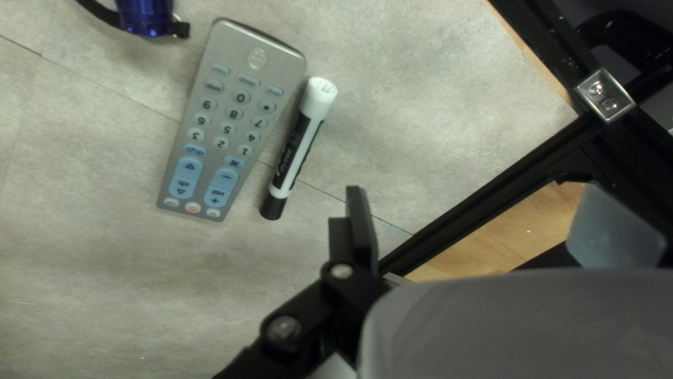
How wide is the long grey remote from the gripper's point of view? Tell me briefly. Answer: 47 millimeters wide.
What's the depth to the long grey remote? Tell me briefly. Answer: Approximately 189 millimeters.
